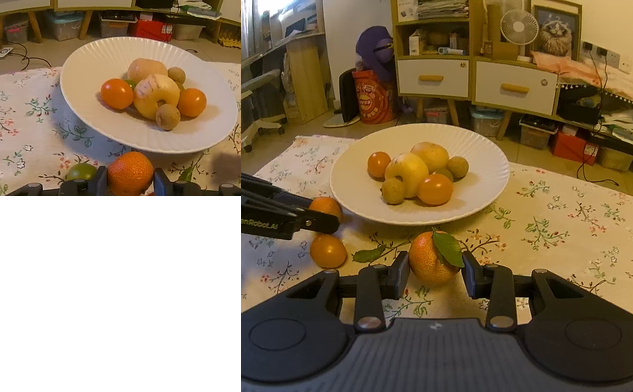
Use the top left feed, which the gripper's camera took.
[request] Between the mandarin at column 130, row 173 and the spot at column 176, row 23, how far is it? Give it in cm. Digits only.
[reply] 113.2
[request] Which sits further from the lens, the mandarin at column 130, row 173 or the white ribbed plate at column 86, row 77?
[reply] white ribbed plate
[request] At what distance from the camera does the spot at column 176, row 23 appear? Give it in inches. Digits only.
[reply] 43.8
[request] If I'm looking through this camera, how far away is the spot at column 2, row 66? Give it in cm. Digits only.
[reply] 84.2
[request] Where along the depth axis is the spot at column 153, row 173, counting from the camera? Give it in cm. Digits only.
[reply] 14.1
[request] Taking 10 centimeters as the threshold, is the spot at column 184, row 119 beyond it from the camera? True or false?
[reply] true
